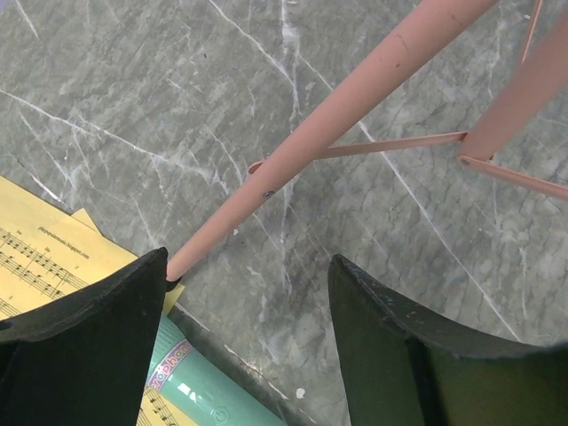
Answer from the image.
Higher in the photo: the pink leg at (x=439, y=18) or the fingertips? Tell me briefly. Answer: In the photo, the pink leg at (x=439, y=18) appears higher than the fingertips.
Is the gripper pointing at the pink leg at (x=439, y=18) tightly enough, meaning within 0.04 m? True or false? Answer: False
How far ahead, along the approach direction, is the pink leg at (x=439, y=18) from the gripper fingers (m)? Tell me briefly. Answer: Still 0.020 m.
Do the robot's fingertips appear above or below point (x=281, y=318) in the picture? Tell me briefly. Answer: In the picture, the robot's fingertips are above point (x=281, y=318).
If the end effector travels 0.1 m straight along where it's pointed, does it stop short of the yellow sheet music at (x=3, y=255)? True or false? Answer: False
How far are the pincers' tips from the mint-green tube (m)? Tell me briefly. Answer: 0.130 m in a straight line.
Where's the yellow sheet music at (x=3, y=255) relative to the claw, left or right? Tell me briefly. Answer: The yellow sheet music at (x=3, y=255)? left.
